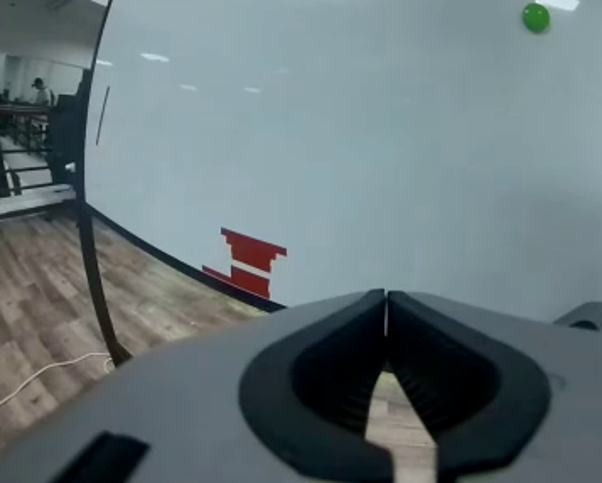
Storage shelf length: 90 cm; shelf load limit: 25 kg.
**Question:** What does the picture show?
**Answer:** A black gripper in front of a large whiteboard with red pieces near its bottom edge and a round green object near its top, with a wood-look floor and part of a room to the left.

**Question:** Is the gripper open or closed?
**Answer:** The gripper is closed, with its fingertips together.

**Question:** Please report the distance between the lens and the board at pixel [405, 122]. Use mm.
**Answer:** 220 mm

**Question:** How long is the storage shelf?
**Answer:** The storage shelf is 90 cm long.

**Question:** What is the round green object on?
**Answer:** The whiteboard.

